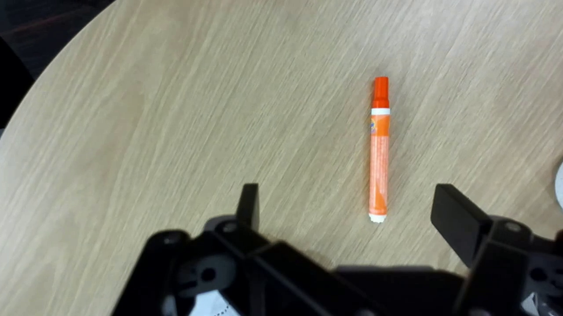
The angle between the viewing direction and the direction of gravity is 9°.
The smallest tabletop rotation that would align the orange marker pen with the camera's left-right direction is 90°.
